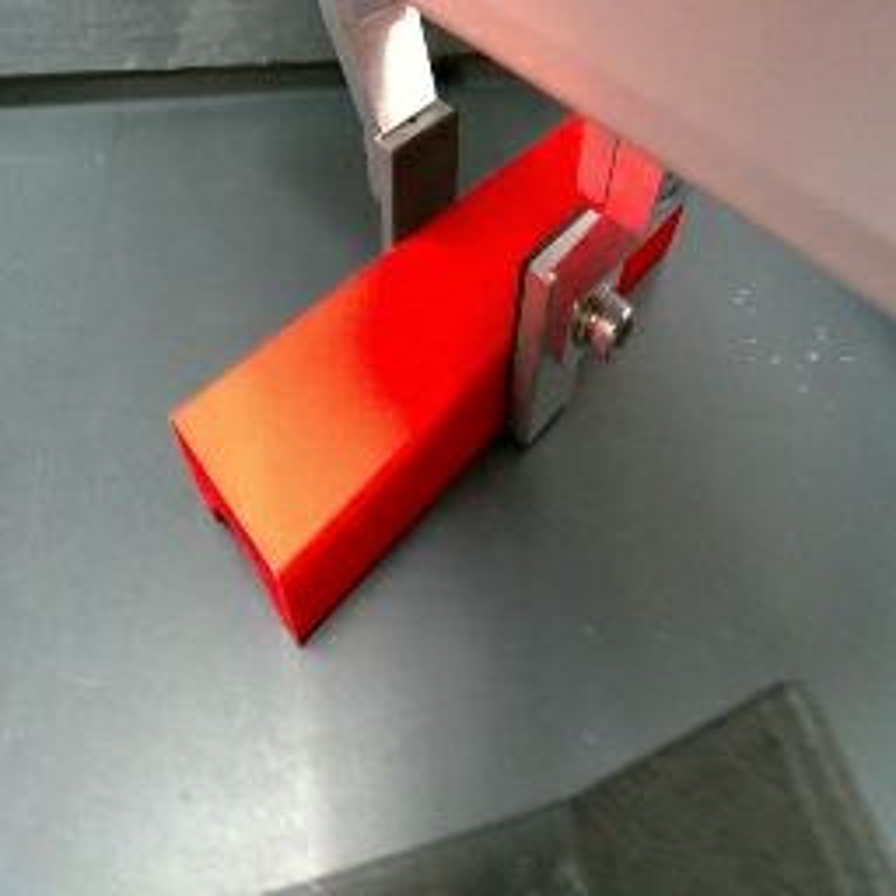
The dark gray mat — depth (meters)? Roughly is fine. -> 0.08
